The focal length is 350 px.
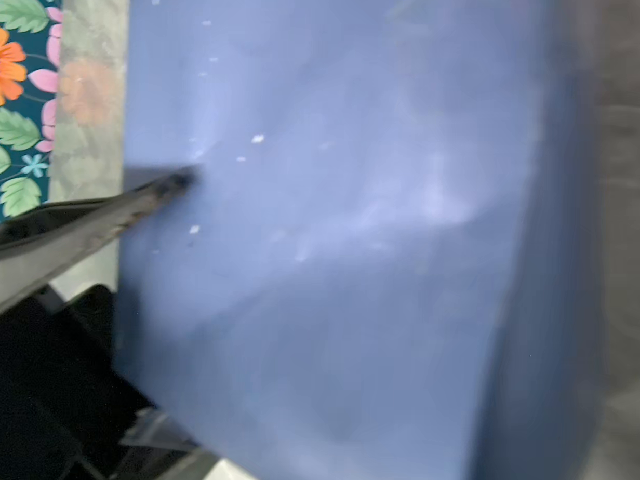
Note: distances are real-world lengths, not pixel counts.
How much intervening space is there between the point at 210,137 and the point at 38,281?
0.06m

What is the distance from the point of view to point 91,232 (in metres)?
0.08

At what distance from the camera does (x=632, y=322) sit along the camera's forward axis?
97mm

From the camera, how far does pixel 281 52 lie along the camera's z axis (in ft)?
0.22

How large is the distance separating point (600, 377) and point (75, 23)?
0.58m

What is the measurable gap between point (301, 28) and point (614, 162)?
92 millimetres

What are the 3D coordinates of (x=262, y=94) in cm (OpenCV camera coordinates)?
(-1.2, -2.8, 7.1)

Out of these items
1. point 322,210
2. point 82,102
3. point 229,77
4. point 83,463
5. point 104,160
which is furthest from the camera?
point 82,102

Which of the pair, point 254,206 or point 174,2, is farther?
point 174,2

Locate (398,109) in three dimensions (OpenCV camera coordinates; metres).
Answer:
(0.012, -0.019, 0.054)

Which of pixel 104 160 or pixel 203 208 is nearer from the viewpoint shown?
pixel 203 208

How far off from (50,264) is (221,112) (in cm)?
5.7

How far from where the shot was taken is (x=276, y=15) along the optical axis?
0.07 metres

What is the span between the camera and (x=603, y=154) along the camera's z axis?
0.10m

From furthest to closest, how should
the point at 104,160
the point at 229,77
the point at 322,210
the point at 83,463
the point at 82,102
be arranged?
the point at 82,102, the point at 104,160, the point at 83,463, the point at 229,77, the point at 322,210

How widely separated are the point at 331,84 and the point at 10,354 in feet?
0.42

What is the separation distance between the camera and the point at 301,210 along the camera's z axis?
59mm

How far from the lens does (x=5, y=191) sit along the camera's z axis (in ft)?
1.68

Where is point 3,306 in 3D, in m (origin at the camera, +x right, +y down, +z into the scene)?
(-0.081, 0.016, 0.085)

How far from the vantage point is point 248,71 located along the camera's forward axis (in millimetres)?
74

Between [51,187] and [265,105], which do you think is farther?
[51,187]

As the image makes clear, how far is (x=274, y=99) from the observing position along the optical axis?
0.222 ft
